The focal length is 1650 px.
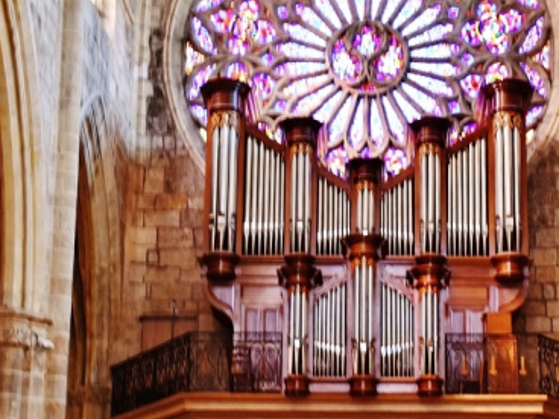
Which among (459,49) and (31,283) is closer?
(31,283)

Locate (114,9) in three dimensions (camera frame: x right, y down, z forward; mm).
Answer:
(-2146, -2604, 21602)

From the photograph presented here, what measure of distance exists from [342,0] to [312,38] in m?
0.74

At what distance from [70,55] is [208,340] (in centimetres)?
412

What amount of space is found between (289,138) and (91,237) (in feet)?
9.31

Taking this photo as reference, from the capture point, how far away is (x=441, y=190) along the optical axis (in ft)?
68.5

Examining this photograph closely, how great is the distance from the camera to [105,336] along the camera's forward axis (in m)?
21.6

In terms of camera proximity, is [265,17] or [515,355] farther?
[265,17]

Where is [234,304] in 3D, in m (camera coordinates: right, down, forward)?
(-0.56, 1.20, 20.81)

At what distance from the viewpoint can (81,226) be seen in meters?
21.2

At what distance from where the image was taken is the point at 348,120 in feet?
76.9

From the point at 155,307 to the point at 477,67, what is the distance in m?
5.74

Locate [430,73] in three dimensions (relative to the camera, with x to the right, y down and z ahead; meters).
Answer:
(2.16, -1.95, 23.52)

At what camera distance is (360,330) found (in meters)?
19.8

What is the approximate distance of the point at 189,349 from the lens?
66.0ft

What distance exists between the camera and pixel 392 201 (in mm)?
21103

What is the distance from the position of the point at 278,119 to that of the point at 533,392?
5.73 metres

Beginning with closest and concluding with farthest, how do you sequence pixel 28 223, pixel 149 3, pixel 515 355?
pixel 28 223 < pixel 515 355 < pixel 149 3

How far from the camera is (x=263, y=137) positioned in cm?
2138

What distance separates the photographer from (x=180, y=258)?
22.4 m

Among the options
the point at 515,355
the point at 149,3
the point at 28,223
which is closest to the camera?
the point at 28,223

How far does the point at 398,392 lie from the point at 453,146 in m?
3.59

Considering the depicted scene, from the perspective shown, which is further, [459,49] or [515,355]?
[459,49]
